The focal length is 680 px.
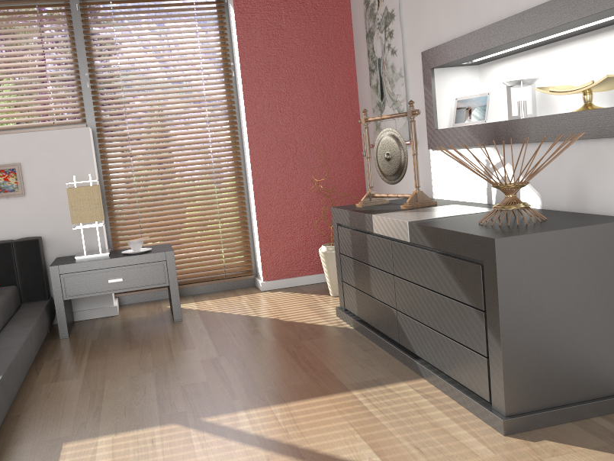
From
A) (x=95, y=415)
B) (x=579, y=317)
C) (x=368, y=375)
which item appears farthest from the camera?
(x=368, y=375)

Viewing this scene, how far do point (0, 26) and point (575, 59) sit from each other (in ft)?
11.1

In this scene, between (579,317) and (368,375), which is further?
(368,375)

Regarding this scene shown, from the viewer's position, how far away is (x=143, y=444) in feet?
7.36

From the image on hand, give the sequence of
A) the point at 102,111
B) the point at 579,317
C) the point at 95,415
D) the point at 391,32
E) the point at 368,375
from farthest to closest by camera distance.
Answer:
the point at 102,111 → the point at 391,32 → the point at 368,375 → the point at 95,415 → the point at 579,317

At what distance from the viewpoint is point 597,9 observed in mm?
2286

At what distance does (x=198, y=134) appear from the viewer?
4675mm

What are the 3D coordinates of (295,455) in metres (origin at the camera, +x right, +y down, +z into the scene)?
(-0.04, 0.69, 2.07)

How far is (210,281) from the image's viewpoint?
471cm

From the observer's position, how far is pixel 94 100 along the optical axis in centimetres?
445

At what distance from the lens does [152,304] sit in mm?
4545

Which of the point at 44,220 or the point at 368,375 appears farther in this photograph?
the point at 44,220

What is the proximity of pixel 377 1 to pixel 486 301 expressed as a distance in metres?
2.56

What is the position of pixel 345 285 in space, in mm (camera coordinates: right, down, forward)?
(204, 288, 3569)

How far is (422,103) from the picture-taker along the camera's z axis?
3719 mm

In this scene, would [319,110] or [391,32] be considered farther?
[319,110]

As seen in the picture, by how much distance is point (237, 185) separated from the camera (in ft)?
15.4

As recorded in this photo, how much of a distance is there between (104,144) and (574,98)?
9.63ft

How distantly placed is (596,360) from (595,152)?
2.41 feet

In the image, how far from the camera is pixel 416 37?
3.69 metres

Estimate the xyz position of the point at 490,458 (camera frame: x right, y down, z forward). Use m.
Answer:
(0.53, 0.65, 1.94)

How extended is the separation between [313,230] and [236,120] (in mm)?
930

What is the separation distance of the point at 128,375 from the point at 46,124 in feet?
6.85
